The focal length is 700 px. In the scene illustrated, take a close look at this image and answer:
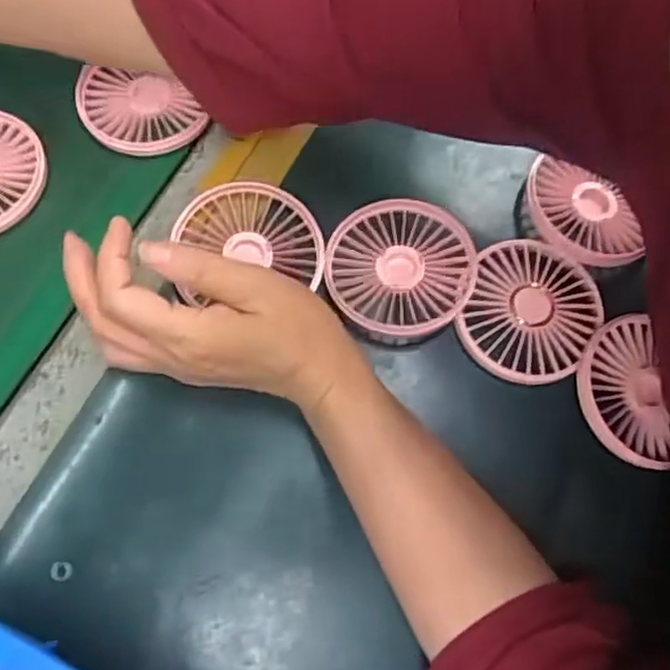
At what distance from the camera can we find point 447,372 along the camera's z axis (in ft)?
1.47

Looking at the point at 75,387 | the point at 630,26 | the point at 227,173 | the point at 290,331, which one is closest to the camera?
the point at 630,26

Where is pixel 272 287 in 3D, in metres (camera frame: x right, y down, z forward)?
(-0.031, -0.023, 0.340)

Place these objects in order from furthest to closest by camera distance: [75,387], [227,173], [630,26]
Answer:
[227,173]
[75,387]
[630,26]

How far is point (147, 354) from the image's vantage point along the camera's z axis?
13.70 inches

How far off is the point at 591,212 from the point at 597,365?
0.10 m

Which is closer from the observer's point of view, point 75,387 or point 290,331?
point 290,331

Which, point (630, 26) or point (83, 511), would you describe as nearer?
point (630, 26)

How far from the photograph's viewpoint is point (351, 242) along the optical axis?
1.402ft

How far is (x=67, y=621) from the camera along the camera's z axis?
0.35 metres

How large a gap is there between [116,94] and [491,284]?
269mm

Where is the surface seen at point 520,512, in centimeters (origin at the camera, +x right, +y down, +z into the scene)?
(10.8, 10.4, 40.8)

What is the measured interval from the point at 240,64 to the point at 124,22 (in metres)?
0.09

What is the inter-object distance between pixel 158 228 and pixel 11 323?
10.3 cm

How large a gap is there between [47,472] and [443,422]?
0.769 ft

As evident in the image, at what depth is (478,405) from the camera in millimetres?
441

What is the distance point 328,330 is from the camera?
0.34 metres

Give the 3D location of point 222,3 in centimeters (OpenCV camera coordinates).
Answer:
(-5.6, -16.5, 34.7)

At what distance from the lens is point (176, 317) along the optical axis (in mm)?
328

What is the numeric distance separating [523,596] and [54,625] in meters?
0.23

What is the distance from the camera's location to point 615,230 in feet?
1.41

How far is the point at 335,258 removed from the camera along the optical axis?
422mm
